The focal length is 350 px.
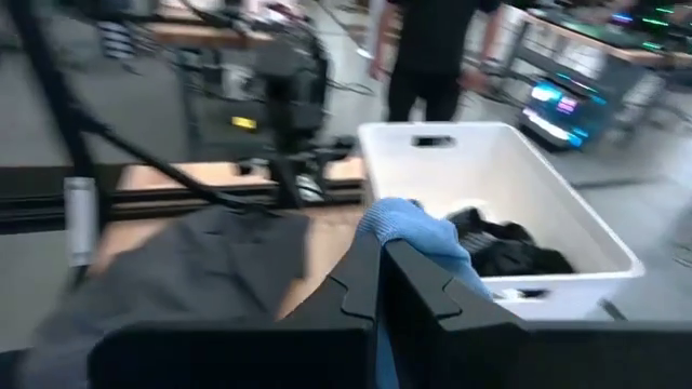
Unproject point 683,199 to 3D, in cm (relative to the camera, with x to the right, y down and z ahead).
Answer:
(262.7, 4.6, 267.2)

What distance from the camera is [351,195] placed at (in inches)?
32.64

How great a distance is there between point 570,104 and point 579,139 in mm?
338

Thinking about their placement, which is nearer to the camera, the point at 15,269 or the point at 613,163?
the point at 15,269

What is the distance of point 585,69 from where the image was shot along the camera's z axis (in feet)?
10.02

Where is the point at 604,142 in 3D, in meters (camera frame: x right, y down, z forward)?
(2.523, -0.499, 3.344)

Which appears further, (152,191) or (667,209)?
(667,209)

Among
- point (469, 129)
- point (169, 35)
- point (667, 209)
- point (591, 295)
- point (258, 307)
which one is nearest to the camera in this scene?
point (591, 295)

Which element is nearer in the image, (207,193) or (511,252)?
(511,252)

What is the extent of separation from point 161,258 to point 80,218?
201mm

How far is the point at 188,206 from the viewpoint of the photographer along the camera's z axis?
2.377 ft

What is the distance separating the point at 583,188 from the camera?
265.1 cm

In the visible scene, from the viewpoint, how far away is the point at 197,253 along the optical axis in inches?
21.79

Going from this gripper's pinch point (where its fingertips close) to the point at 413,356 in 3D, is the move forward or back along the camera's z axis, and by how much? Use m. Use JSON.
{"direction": "back", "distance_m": 0.035}

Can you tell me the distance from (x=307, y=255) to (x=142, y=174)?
455mm

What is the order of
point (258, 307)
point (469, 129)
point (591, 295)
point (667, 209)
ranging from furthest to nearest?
point (667, 209) > point (469, 129) > point (258, 307) > point (591, 295)

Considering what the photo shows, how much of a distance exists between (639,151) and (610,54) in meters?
1.10

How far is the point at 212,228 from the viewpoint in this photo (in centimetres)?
59.1

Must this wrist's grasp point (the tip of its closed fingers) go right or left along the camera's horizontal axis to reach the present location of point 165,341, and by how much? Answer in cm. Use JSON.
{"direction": "left", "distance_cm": 2.8}

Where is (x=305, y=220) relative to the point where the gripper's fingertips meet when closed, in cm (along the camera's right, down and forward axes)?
(-8.7, 3.4, 56.2)

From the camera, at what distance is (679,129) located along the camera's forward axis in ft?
12.20

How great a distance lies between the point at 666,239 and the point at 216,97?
318.2 centimetres

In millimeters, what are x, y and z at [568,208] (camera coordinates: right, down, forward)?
(339, 22, 525)

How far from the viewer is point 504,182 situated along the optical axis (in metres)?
0.68

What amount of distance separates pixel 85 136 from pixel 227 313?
0.38 meters

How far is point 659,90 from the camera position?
3048mm

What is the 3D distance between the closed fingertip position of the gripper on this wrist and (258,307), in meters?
0.47
